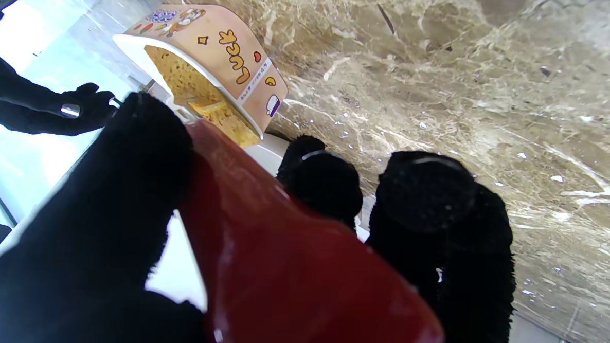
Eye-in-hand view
**Question:** Please compute the straight-line distance between the spot at pixel [411, 27] and the spot at pixel [76, 131]. Answer in cm. Round it. Write numbers in words.
**Answer:** Thirty-nine centimetres

**Question:** What's the camera depth reading for the spot at pixel [270, 34]? Answer in cm. Round it. Write numbers in words.
**Answer:** Twenty-two centimetres

**Question:** Which is closer to the camera if you compare the spot at pixel [318, 79] and the spot at pixel [413, 112]?
**Answer:** The spot at pixel [413, 112]

**Question:** The spot at pixel [504, 189] and the spot at pixel [76, 131]: which one is nearer to the camera?
**Answer:** The spot at pixel [504, 189]

